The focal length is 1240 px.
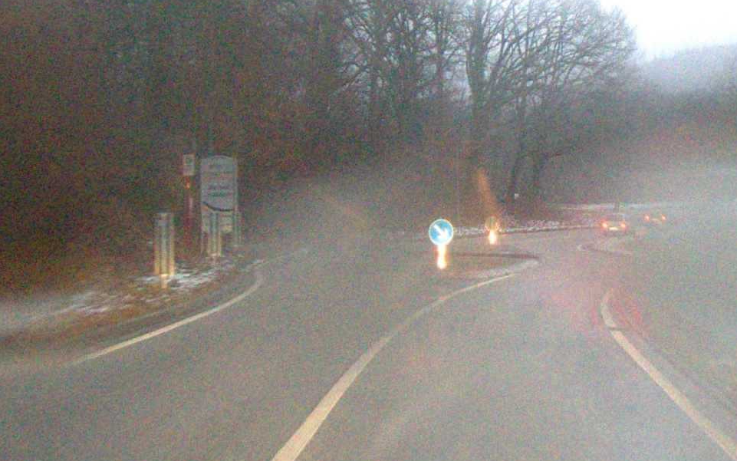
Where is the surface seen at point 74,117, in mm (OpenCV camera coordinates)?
(-5016, -1841, 21860)

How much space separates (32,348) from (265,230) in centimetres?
4160

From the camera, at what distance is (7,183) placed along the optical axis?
17696 millimetres

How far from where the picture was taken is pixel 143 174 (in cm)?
3637

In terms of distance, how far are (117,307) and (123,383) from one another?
6.15 metres

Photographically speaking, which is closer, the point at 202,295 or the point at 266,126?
the point at 202,295

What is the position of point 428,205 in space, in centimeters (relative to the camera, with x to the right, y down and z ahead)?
(145, -59, 3013)

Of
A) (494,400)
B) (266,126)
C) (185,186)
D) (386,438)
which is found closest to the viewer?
(386,438)

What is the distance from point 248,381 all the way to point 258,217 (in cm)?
4091

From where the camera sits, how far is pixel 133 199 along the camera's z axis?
119 feet

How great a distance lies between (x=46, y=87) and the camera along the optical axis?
18621mm

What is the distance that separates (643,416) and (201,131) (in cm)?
4098

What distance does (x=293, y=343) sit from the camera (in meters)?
14.9

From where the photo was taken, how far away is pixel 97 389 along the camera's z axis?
36.1 ft

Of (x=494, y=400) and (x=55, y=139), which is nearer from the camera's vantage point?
(x=494, y=400)

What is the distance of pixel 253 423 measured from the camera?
30.2 ft

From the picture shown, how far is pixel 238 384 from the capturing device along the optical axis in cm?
1127

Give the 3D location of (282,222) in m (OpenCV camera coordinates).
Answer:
(-3.87, -0.37, 57.17)

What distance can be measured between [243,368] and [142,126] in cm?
2527

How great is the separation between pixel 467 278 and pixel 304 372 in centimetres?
1807

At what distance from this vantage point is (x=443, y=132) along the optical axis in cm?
2992

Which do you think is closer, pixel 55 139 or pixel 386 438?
pixel 386 438

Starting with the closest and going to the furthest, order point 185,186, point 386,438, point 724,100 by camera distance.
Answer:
point 386,438, point 185,186, point 724,100
